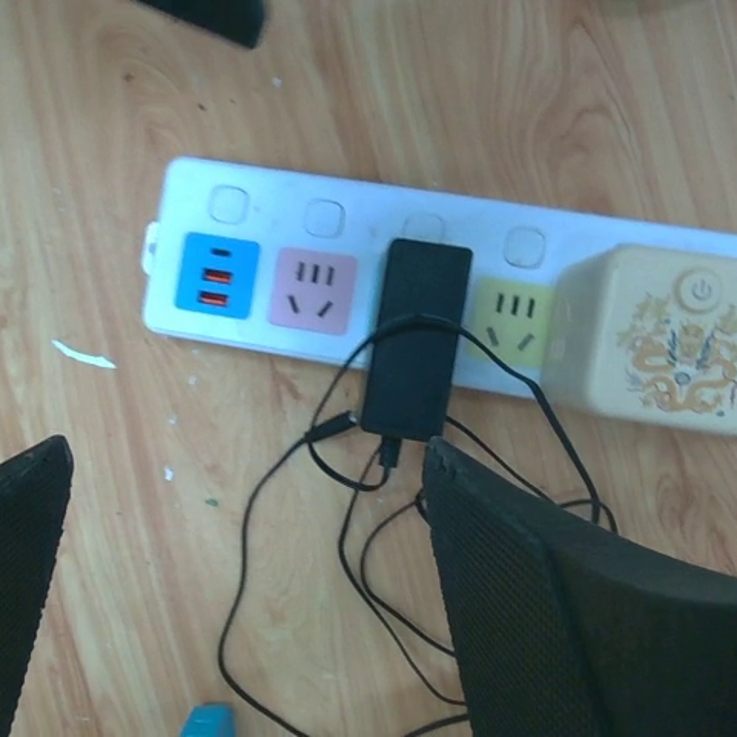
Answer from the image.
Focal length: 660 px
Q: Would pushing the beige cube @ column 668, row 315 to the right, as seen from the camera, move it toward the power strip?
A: No.
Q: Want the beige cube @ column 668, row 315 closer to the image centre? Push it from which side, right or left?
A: Right.
